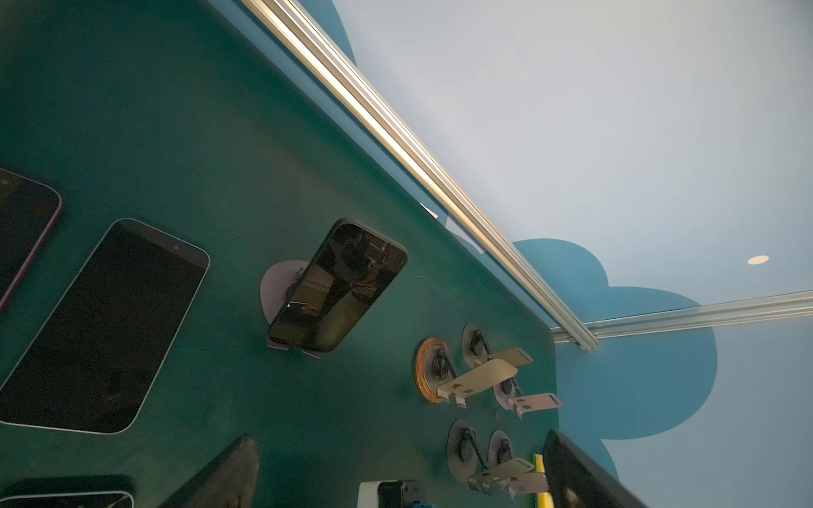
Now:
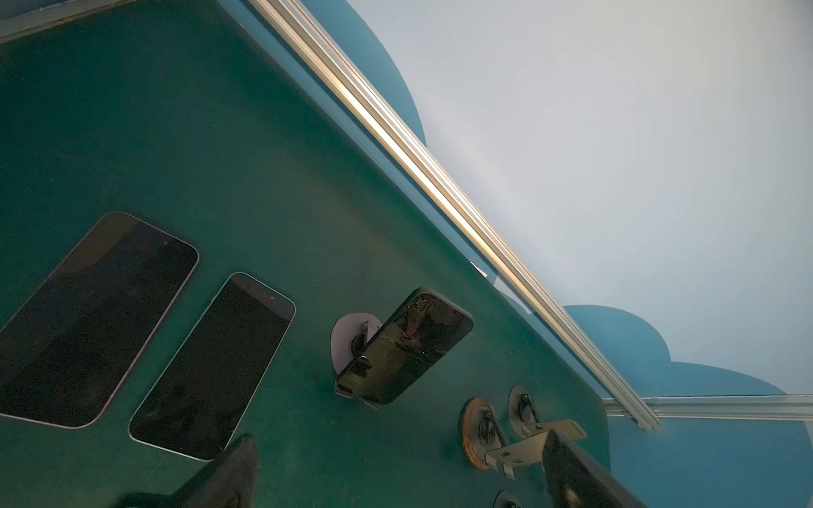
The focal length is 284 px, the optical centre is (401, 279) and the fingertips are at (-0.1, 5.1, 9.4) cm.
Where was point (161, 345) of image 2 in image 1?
[25, 308]
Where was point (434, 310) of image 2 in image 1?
[362, 244]
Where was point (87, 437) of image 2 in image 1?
out of view
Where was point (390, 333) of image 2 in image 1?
[316, 274]
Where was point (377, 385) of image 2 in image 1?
[315, 332]
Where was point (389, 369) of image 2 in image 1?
[324, 314]
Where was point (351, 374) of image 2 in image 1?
[283, 324]
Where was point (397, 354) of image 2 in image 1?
[331, 298]
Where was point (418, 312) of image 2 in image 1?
[345, 247]
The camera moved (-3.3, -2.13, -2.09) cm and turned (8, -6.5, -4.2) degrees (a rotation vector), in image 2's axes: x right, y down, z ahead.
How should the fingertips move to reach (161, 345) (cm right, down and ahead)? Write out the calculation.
In image 1: (25, 308)
Lens distortion: small
Without the rotation = (25, 308) rotated by (-8, 6.5, 4.2) degrees = (95, 319)
Shift in x = 95 - 161 = -66 px
Pixels from centre = 95 - 401 = -306 px
Depth = (focal length * move right - pixels from centre * move ahead) / shift = (284 * (-3.3) - (-306) * (-2.09)) / (-66) = (-937.2 - 639.54) / (-66) = -1576.74 / (-66) = 23.9 cm
Right of the camera: about -20.1 cm
Down from the camera: about 5.1 cm
Offset = (right, down, depth) - fingertips = (-20.1, 5.1, 23.9) - (-0.1, 5.1, 9.4) = (-20.0, 0.0, 14.5) cm
Between the fingers? no
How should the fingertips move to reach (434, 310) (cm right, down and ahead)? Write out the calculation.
In image 1: (362, 244)
Lens distortion: small
Without the rotation = (362, 244) rotated by (-8, 6.5, 4.2) degrees = (396, 282)
Shift in x = 396 - 434 = -38 px
Pixels from centre = 396 - 401 = -5 px
Depth = (focal length * move right - pixels from centre * move ahead) / shift = (284 * (-3.3) - (-5) * (-2.09)) / (-38) = (-937.2 - 10.45) / (-38) = -947.65 / (-38) = 24.9 cm
Right of the camera: about 2.9 cm
Down from the camera: about 2.5 cm
Offset = (right, down, depth) - fingertips = (2.9, 2.5, 24.9) - (-0.1, 5.1, 9.4) = (3.0, -2.6, 15.5) cm
Between the fingers? no
